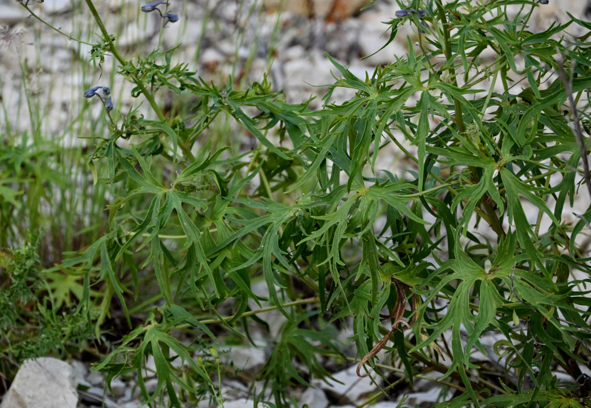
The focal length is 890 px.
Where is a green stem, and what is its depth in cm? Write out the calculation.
Pixel: (54, 27)
Edges: (21, 3), (91, 46)
Size in pixels = sqrt((91 - 21)^2 + (46 - 3)^2) = 82 px
Real size: about 5.4 cm
Distance from the camera = focal length * real size / size in pixels = 890 * 5.4 / 82 = 58.6 cm
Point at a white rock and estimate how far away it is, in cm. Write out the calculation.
Pixel: (246, 358)
Edges: (224, 356), (266, 359)
Size in pixels = sqrt((266 - 224)^2 + (359 - 356)^2) = 42 px
Real size: about 3.9 cm
Distance from the camera = focal length * real size / size in pixels = 890 * 3.9 / 42 = 82.6 cm
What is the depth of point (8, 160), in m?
0.84
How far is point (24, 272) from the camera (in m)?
0.69
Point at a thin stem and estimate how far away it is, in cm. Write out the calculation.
Pixel: (264, 310)
Edges: (200, 322), (320, 298)
Size in pixels = sqrt((320 - 200)^2 + (322 - 298)^2) = 122 px
Real size: about 8.6 cm
Distance from the camera = focal length * real size / size in pixels = 890 * 8.6 / 122 = 62.7 cm
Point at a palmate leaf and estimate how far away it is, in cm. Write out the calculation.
Pixel: (463, 310)
Edges: (458, 236), (473, 401)
Size in pixels = sqrt((473 - 458)^2 + (401 - 236)^2) = 166 px
Real size: about 9.3 cm
Distance from the camera = focal length * real size / size in pixels = 890 * 9.3 / 166 = 49.9 cm
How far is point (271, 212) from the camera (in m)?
0.57
